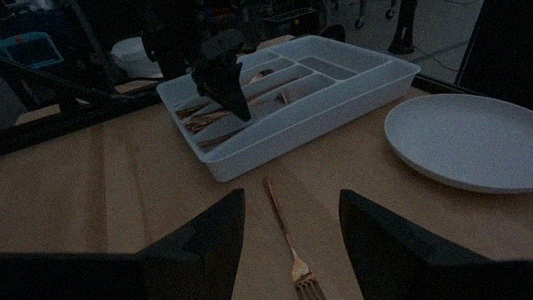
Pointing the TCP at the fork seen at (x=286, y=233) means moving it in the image down.
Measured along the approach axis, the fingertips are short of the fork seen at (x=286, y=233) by 5.5 inches.
